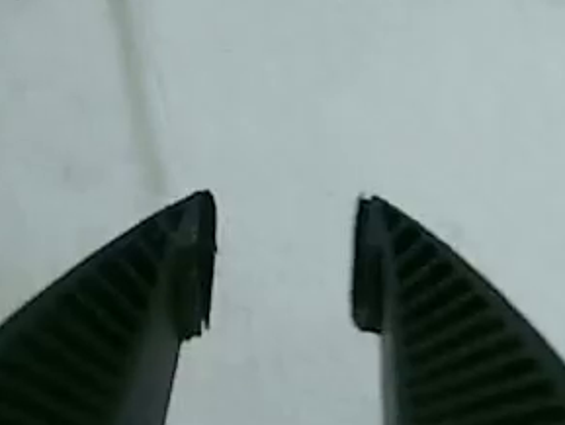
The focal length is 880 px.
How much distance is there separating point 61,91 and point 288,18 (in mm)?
62

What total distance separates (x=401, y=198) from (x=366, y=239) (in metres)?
0.122

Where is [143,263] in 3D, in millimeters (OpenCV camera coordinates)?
(-19, 7, 123)

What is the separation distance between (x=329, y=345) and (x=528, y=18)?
10.9cm

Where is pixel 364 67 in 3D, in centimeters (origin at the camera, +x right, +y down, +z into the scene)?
(2.2, -3.9, 23.4)

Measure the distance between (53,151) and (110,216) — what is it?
2.4 centimetres

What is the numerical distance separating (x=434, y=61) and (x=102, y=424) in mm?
165

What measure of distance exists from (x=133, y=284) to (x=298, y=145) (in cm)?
12.7

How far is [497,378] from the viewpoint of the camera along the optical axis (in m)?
0.100

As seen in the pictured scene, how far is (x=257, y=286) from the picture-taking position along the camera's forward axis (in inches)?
10.02

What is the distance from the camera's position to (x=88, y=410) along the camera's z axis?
96 mm

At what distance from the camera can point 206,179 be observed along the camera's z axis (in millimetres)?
240

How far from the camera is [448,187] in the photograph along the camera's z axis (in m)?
0.249

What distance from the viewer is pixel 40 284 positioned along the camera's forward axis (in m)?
0.249

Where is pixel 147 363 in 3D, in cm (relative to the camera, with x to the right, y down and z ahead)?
(-1.7, 1.8, 11.1)

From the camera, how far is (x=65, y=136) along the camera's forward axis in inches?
9.14

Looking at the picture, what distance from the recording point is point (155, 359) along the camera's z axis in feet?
0.375

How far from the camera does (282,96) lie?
0.767 feet
